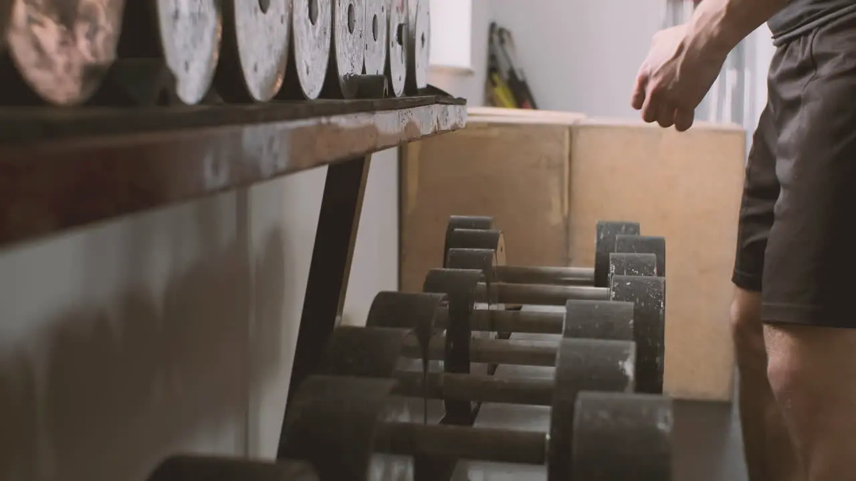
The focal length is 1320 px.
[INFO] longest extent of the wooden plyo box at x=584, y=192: 0.85m
